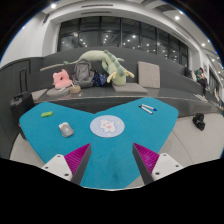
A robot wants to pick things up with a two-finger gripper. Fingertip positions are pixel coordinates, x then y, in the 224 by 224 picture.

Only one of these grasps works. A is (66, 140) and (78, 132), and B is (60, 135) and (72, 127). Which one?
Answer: B

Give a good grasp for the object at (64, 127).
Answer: [[59, 133], [71, 126]]

